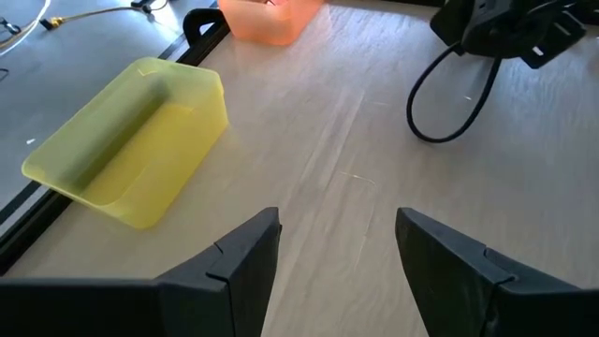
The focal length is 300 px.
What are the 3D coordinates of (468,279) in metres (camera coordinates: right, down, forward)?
(0.035, 0.023, 0.064)

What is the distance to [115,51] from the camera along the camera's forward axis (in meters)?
2.090

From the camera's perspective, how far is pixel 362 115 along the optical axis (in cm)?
37.2

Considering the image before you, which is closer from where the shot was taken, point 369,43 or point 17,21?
point 369,43

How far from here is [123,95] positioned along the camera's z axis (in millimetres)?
359

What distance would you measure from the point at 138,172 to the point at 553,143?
46.3cm

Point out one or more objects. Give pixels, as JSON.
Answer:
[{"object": "black cable", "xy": [410, 106]}]

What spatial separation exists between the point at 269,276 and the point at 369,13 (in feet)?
1.701

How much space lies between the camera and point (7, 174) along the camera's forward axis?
60.61 inches

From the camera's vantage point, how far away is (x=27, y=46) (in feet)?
7.290

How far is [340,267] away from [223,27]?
1.386 ft

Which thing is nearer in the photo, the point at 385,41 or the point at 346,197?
the point at 346,197

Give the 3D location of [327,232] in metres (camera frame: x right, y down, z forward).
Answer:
(0.024, 0.058, 0.291)

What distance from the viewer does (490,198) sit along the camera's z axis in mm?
294

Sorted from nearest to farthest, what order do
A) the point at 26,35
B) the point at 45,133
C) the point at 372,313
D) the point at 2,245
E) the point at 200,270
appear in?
the point at 200,270
the point at 372,313
the point at 2,245
the point at 45,133
the point at 26,35

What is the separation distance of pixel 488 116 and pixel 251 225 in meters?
0.361

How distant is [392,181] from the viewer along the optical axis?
0.316 metres

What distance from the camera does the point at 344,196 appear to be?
311 mm
